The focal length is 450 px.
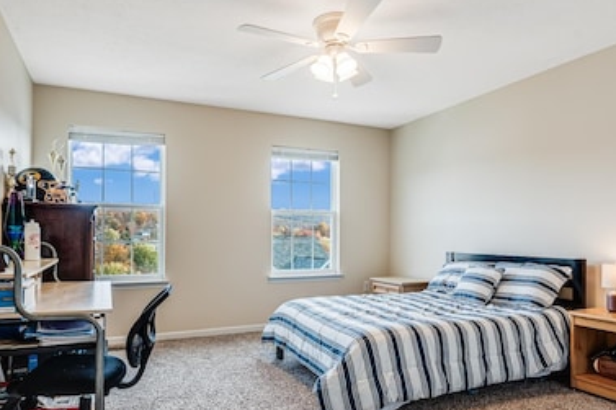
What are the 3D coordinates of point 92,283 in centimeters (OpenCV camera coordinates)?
(-137, 50, 275)

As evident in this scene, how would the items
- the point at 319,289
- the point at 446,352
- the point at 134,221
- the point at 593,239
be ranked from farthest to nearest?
the point at 319,289
the point at 134,221
the point at 593,239
the point at 446,352

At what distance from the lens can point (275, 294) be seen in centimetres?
511

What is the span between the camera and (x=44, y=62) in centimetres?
370

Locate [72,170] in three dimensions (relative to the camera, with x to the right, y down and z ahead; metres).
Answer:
(-2.33, -0.33, 4.33)

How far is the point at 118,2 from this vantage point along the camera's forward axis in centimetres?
277

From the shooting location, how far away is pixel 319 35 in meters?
2.97

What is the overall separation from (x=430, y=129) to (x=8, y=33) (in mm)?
4217

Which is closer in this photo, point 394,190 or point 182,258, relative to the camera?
point 182,258

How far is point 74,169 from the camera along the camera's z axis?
4.34m

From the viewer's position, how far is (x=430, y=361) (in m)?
2.82

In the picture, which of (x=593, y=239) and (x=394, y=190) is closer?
(x=593, y=239)

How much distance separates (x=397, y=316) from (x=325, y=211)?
2.52 metres

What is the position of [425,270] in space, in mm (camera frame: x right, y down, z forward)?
(1385, 794, 5361)

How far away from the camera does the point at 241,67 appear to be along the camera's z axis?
3820mm

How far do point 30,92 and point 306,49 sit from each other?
2.58 metres

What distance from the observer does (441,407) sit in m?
2.90

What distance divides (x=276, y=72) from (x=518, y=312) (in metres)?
2.48

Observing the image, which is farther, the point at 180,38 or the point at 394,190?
the point at 394,190

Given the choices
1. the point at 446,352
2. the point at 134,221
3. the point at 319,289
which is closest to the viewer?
the point at 446,352

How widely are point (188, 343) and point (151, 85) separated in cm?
254

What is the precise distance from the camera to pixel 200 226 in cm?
476

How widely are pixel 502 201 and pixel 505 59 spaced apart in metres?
1.36
